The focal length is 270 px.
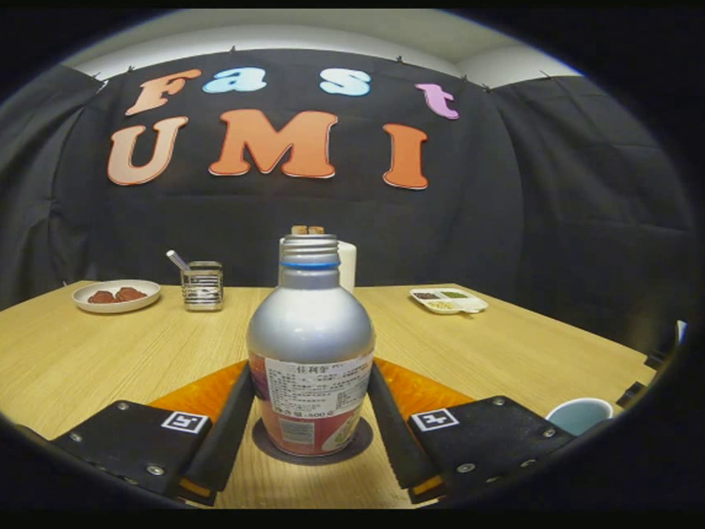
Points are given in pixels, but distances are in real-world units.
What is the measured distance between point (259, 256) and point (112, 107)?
0.929 metres

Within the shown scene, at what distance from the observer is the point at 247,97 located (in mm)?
689

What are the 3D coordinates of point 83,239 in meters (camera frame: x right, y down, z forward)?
(-0.970, -0.120, 0.604)

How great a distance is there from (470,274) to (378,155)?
0.625 meters

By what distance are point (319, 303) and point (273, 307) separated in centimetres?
2.1

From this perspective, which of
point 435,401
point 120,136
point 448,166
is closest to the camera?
point 435,401

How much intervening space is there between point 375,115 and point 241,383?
1.018 meters

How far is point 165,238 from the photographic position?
0.715m

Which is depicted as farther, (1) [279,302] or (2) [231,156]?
(2) [231,156]

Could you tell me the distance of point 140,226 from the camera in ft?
2.219

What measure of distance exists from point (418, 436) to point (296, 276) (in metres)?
0.089

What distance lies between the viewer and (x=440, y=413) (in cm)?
7.8

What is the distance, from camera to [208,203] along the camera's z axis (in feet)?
2.418

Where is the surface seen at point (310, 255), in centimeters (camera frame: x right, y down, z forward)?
(-1.8, -0.5, 11.5)

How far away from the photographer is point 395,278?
988 millimetres

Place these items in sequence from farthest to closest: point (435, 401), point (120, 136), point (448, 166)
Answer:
point (448, 166) → point (120, 136) → point (435, 401)

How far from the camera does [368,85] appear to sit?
0.807 m

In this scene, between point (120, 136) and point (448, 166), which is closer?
point (120, 136)

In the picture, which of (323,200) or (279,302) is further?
(323,200)

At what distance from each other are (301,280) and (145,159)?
0.932 meters

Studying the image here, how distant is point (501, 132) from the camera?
0.884 m

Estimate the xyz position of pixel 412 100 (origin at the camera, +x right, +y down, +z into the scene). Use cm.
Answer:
(28.3, -74.9, 86.9)

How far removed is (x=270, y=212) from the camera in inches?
31.80
